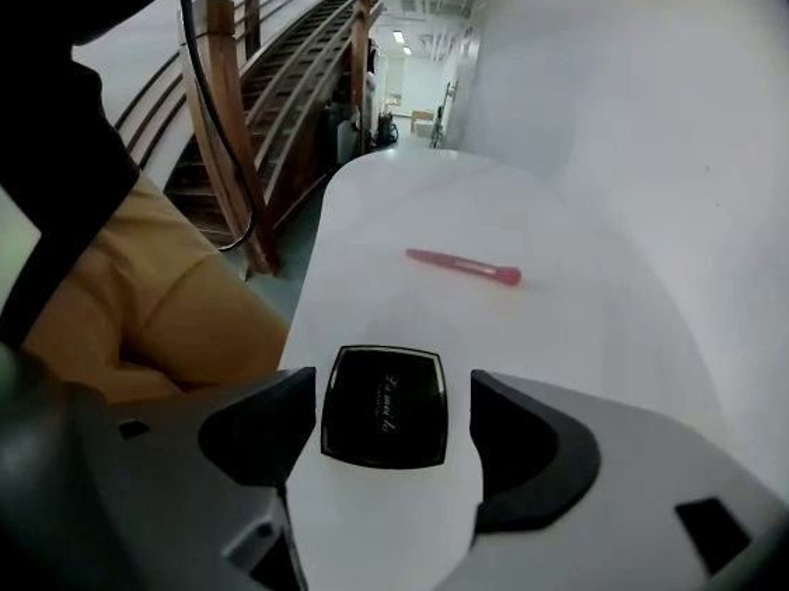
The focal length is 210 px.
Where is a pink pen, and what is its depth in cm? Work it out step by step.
Location: (461, 268)
Opposite edges: (407, 255), (520, 278)
Size in pixels = sqrt((520 - 407)**2 + (278 - 255)**2) = 115 px
Real size ~ 12.3 cm
Distance = focal length * real size / size in pixels = 210 * 12.3 / 115 = 22.5 cm
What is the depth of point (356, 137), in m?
2.16
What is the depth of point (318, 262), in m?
0.21
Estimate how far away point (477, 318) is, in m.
0.17
